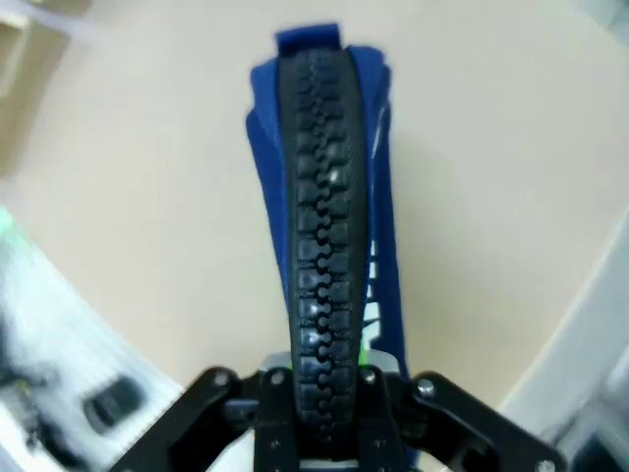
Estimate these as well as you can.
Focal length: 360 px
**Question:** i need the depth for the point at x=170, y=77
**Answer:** 344 mm.

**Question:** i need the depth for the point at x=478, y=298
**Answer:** 295 mm.

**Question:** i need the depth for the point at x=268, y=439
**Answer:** 80 mm.

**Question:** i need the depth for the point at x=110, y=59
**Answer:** 361 mm.

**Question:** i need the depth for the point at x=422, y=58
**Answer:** 289 mm.

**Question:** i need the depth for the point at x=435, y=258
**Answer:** 301 mm.

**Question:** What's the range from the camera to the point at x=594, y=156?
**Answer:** 261 mm.

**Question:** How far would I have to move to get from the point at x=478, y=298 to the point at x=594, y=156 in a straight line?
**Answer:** 182 mm.

